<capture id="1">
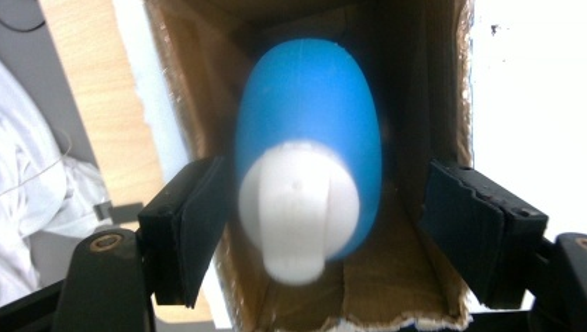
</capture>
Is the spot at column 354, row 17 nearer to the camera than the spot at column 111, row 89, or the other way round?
the spot at column 354, row 17

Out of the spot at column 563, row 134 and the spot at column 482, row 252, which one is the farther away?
the spot at column 563, row 134

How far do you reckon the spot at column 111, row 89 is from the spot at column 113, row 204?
126 mm

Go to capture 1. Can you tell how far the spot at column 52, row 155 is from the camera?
1008 mm

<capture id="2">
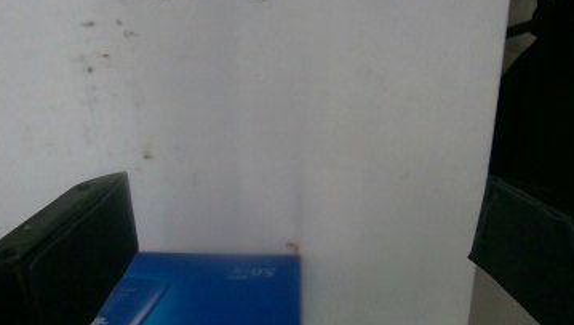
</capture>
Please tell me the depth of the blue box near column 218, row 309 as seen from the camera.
213 mm

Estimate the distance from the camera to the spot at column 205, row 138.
259 mm

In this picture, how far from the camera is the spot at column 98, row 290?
73 mm

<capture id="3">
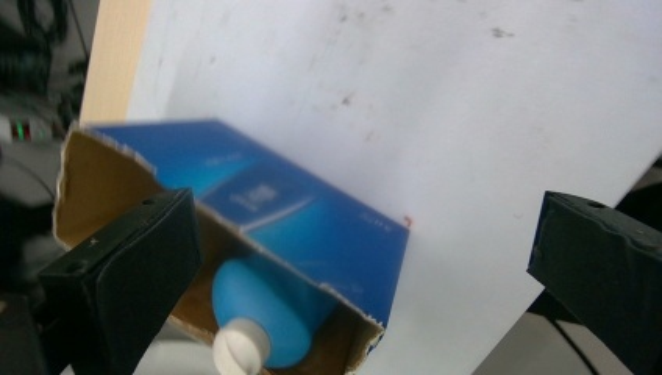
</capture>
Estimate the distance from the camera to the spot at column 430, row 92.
310 mm

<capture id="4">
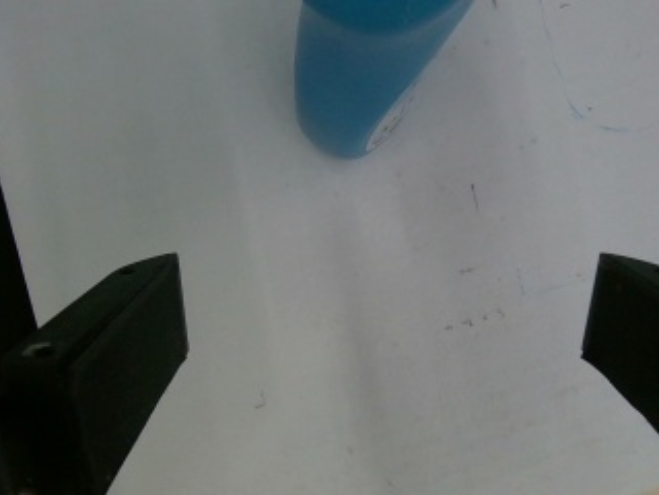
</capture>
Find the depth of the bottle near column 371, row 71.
130 mm

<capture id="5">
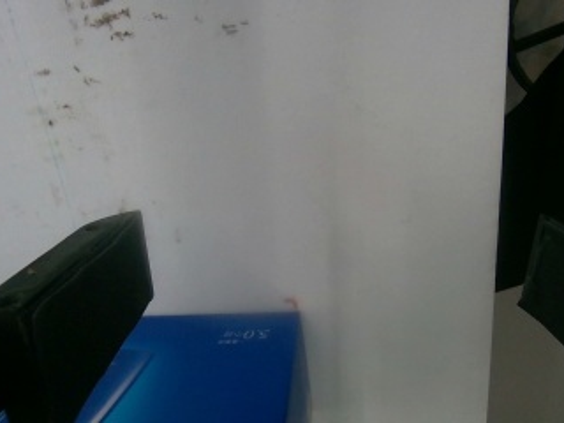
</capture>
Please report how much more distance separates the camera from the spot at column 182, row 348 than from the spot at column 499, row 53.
35 mm

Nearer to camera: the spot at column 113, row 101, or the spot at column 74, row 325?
the spot at column 74, row 325

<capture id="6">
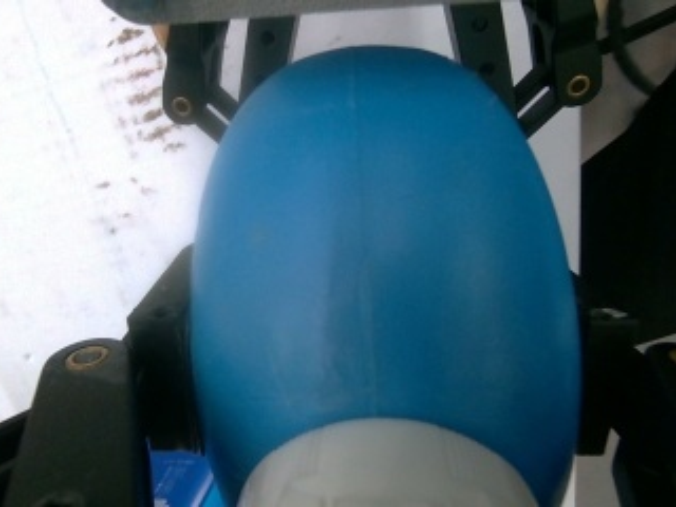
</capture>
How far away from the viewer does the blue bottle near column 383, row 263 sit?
65 mm

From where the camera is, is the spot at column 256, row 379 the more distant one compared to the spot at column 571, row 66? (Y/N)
N

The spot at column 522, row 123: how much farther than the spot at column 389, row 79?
48 mm

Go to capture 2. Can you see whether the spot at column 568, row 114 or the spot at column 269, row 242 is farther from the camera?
the spot at column 568, row 114

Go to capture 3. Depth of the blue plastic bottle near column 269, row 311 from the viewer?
217 mm

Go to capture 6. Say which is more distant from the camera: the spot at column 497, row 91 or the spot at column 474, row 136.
the spot at column 497, row 91

